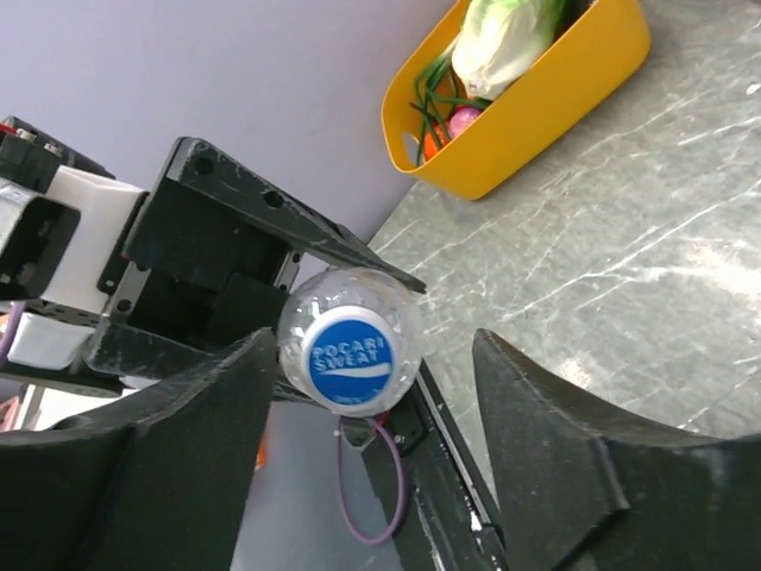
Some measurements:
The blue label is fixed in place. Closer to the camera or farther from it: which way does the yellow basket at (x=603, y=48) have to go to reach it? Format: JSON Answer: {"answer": "closer"}
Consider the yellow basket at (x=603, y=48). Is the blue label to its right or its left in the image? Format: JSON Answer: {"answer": "left"}
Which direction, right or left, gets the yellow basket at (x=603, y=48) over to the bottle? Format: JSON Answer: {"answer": "left"}
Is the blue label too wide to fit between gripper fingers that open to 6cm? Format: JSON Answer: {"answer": false}
